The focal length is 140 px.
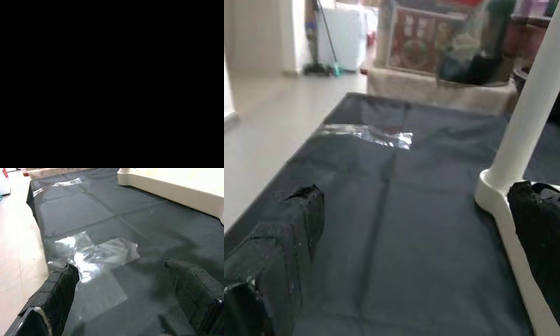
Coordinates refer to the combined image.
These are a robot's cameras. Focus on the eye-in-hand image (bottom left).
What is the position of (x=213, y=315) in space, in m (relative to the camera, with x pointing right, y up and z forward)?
(0.043, -0.028, 0.061)

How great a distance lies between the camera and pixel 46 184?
54.8 centimetres

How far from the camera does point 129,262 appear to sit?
0.624ft

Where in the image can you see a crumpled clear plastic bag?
(95, 256)

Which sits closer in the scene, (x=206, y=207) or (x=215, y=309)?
(x=215, y=309)

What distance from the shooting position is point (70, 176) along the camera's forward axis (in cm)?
60.9

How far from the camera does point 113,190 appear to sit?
0.415m

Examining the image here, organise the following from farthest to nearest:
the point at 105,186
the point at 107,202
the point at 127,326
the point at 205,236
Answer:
1. the point at 105,186
2. the point at 107,202
3. the point at 205,236
4. the point at 127,326

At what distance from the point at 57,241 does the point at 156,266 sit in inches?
6.63

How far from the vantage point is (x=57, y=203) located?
38.2cm

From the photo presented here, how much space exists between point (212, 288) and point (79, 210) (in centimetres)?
31.4

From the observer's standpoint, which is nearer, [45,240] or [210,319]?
[210,319]

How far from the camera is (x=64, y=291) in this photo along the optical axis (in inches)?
3.09

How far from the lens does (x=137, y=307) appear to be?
0.141 metres

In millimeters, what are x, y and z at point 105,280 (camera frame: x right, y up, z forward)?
(-9, -35, 170)

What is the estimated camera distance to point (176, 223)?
9.87 inches

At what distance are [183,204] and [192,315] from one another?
0.287 m

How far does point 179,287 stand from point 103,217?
23.9 cm
